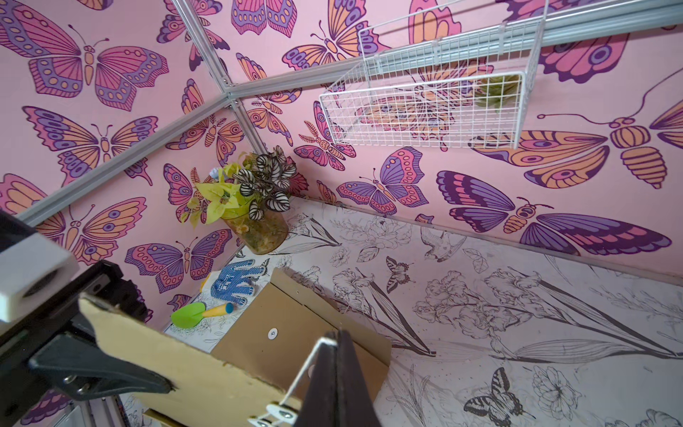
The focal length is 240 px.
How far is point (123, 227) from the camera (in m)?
0.633
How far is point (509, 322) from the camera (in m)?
0.437
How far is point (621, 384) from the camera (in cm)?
34.4
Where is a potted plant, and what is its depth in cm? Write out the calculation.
Location: (247, 194)
Edge pixels: (206, 220), (290, 193)
Size in pixels = √((290 − 206)² + (220 − 193)²) = 88 px
Actual size ≈ 21.5 cm
Depth = focal length × actual size / size in pixels = 240 × 21.5 / 88 = 58.6 cm
